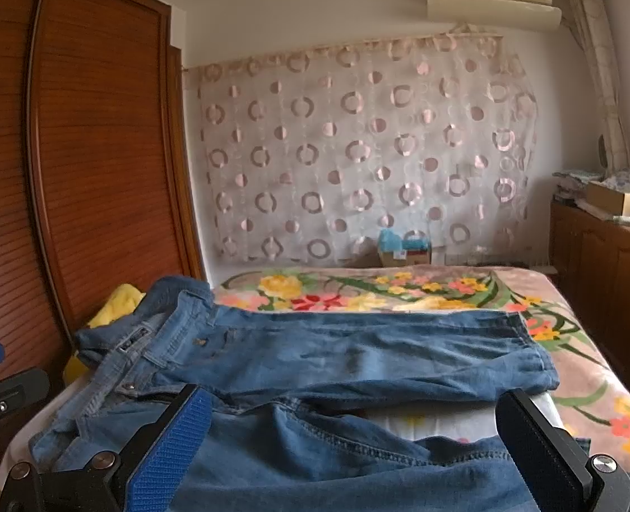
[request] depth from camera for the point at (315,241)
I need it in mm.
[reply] 2297 millimetres.
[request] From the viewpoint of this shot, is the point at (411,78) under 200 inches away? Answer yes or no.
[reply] Yes.
